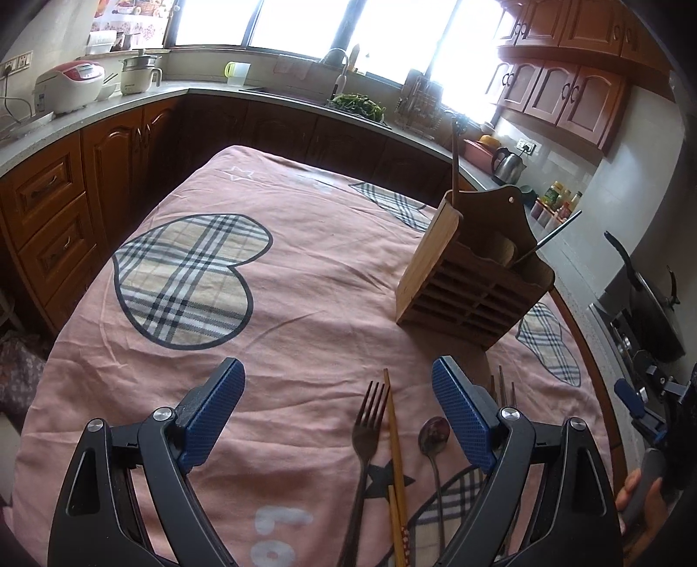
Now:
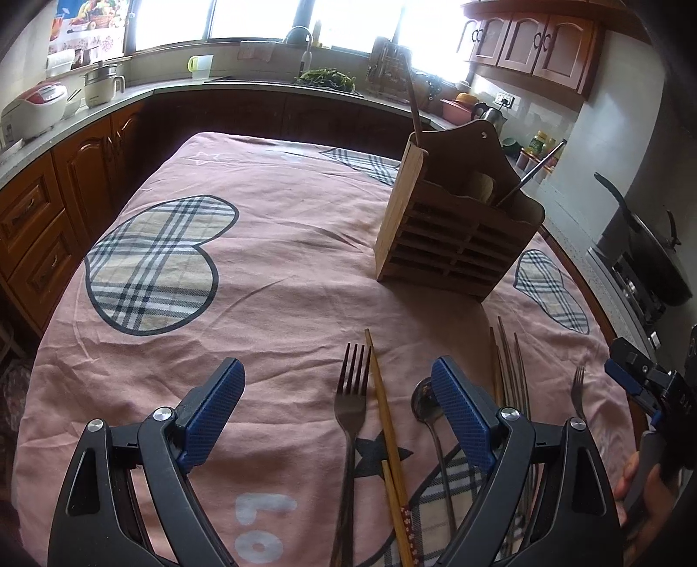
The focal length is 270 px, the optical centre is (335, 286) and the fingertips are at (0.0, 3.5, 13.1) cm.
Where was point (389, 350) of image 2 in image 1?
[403, 389]
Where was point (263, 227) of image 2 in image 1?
[295, 258]
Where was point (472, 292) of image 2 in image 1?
[479, 341]
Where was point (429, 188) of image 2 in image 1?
[459, 249]
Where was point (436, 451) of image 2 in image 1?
[434, 481]
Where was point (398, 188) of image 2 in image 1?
[428, 242]
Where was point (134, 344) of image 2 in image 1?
[166, 356]
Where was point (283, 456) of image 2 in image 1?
[305, 475]
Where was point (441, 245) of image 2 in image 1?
[459, 298]
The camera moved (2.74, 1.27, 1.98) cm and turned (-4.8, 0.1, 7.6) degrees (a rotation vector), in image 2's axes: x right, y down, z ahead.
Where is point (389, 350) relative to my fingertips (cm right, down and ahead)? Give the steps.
Same point in image 1: (403, 389)
Lens distortion: too large to triangulate
Estimated depth: about 21.3 cm
Right of the camera: about 4.4 cm
Down from the camera: about 5.2 cm
From the fingertips = (right, down, depth) - fingertips = (4.4, 5.2, 21.3) - (0.0, 3.5, 13.1) = (4.4, 1.7, 8.2) cm
Is that point where the fingertips would close? no
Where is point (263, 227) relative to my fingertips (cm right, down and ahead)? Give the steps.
Same point in image 1: (295, 258)
Lens distortion: too large to triangulate
Estimated depth: about 28.0 cm
Right of the camera: about -7.8 cm
Down from the camera: about -6.3 cm
From the fingertips = (right, down, depth) - fingertips = (-7.8, -6.3, 28.0) - (0.0, 3.5, 13.1) = (-7.8, -9.8, 14.9) cm
Is that point where the fingertips would close? no
